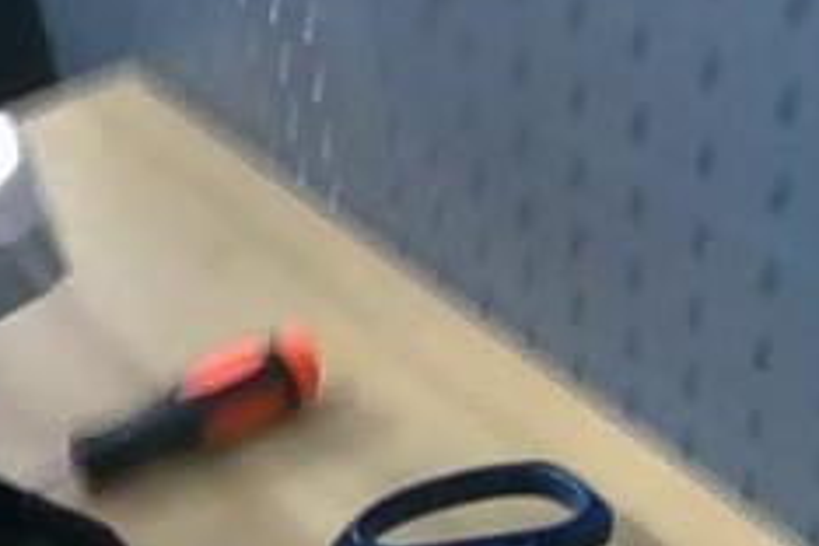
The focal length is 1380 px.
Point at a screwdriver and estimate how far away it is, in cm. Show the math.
Position in the image: (246, 390)
Opposite edges: (81, 471), (315, 353)
Size in pixels = sqrt((315 - 81)**2 + (471 - 353)**2) = 262 px
True size ~ 8.7 cm
Distance from the camera = focal length * true size / size in pixels = 1380 * 8.7 / 262 = 45.8 cm
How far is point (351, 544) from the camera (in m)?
0.408
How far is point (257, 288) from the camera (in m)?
0.530
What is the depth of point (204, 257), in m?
0.553
